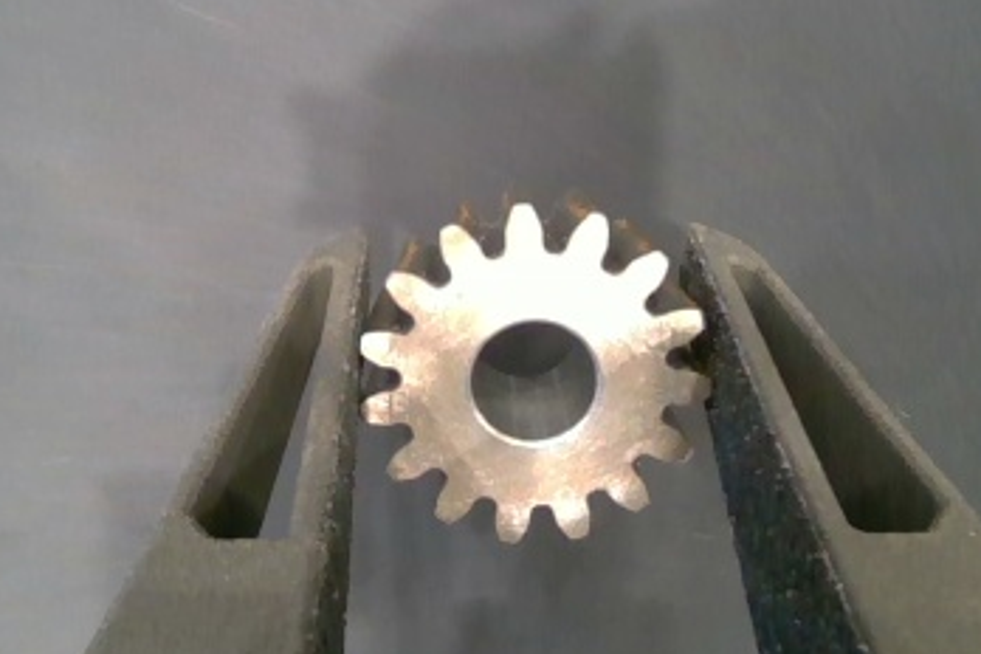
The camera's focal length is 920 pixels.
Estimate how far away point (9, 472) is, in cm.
17.0
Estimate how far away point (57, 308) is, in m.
0.16
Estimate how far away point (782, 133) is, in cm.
14.9
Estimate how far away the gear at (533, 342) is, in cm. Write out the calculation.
Actual size ≈ 3.5 cm
Opposite edges: (527, 203), (540, 505)
Size in pixels = √((540 − 527)² + (505 − 203)²) = 302 px
Depth = focal length × actual size ÷ size in pixels = 920 × 3.5 ÷ 302 = 10.7 cm
